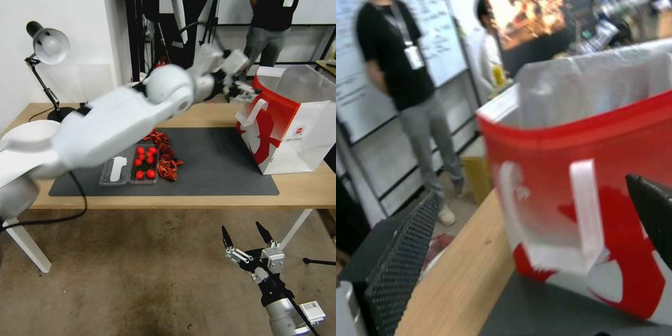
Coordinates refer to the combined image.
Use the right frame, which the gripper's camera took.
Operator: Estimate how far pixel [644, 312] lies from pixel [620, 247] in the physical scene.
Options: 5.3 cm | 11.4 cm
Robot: 11.4 cm
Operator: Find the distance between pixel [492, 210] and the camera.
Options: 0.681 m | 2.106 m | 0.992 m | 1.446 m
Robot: 0.681 m
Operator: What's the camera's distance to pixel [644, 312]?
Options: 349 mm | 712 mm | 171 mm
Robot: 349 mm
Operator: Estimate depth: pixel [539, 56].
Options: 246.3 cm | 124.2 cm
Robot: 124.2 cm
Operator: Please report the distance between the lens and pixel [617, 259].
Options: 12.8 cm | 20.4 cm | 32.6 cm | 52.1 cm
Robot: 32.6 cm
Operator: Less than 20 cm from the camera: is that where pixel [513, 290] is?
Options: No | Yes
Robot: No
